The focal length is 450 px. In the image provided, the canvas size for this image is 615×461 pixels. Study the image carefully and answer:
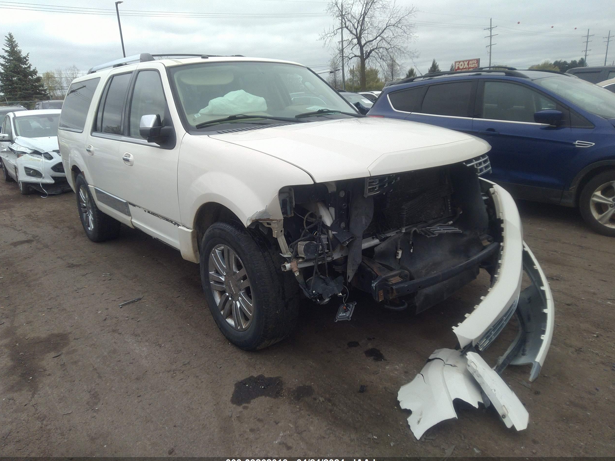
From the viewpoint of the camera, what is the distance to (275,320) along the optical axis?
112 inches

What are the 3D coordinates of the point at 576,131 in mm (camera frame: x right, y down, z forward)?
(3068, -1134, 5116)

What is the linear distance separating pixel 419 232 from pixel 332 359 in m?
1.05

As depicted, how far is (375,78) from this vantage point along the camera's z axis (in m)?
49.2

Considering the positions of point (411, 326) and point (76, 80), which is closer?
point (411, 326)

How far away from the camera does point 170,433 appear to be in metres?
2.48

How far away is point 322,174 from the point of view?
241 centimetres

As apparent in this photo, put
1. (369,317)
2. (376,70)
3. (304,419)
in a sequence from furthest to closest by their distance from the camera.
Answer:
(376,70), (369,317), (304,419)

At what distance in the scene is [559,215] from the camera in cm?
593

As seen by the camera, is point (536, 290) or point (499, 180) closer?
point (536, 290)

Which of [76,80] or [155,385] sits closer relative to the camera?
[155,385]

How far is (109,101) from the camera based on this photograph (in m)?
4.66

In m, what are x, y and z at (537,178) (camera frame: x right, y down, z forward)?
(2.80, -0.63, 5.43)

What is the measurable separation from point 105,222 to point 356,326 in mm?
3701

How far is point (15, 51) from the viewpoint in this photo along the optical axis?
44743mm

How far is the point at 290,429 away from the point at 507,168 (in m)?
4.55

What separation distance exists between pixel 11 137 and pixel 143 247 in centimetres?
684

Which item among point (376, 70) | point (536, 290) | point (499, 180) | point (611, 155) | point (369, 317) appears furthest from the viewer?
point (376, 70)

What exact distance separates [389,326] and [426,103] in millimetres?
4151

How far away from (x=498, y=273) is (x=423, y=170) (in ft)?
2.74

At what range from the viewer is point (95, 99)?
4.94 m

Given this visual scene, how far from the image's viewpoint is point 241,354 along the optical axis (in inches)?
125

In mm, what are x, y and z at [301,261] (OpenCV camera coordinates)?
(-38, 186, 2675)
